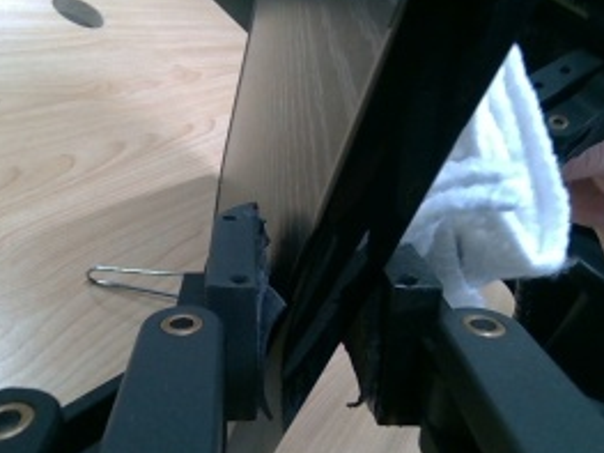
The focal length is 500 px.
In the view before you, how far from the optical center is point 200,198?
39.0 centimetres

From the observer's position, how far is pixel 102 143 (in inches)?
14.32

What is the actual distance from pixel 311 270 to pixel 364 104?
29mm

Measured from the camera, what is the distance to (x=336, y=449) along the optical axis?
31.1 centimetres

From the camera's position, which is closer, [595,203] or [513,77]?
[513,77]

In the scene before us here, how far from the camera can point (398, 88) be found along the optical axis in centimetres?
6.2

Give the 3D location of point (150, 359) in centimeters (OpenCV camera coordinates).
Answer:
(-2.0, 1.8, 6.5)

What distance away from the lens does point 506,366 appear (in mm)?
67

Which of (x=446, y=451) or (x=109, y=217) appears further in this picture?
(x=109, y=217)

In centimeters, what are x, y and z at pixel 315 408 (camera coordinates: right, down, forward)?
(0.8, 11.8, 32.2)

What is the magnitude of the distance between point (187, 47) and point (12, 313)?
38.3 cm

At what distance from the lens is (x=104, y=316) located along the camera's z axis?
0.27 meters

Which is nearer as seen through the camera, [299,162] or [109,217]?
[299,162]

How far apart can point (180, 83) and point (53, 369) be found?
325 mm

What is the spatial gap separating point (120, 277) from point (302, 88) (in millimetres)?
225

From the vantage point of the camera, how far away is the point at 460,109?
6.3 cm

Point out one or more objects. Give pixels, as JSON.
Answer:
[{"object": "thin metal wire clip", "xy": [129, 279]}]

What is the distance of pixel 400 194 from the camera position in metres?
0.07
